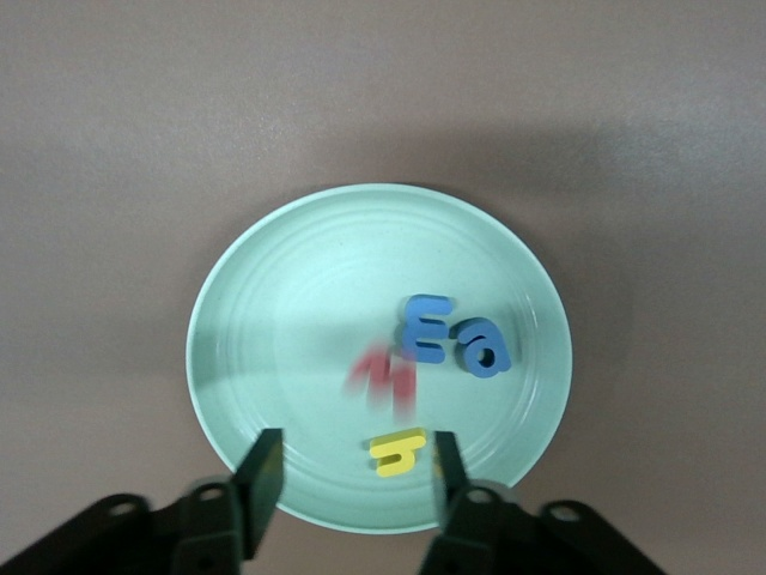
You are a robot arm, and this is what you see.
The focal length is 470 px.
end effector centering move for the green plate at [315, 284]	left 28 millimetres; up 59 millimetres
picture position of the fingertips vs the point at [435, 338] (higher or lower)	lower
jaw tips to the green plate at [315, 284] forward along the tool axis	91 millimetres
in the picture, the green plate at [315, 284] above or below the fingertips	above
